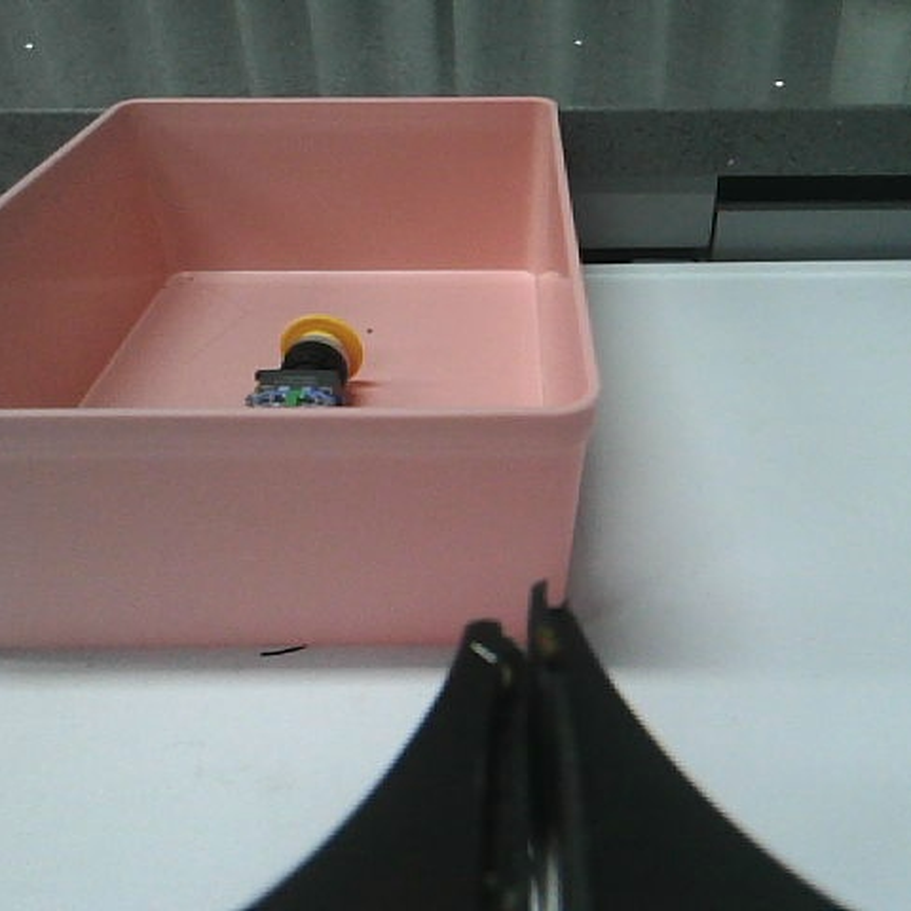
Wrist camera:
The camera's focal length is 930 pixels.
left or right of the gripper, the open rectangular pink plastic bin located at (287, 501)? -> left
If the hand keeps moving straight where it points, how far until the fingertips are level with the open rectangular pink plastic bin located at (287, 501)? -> 153 mm
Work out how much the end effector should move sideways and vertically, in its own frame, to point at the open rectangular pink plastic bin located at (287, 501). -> left 69 mm; down 45 mm
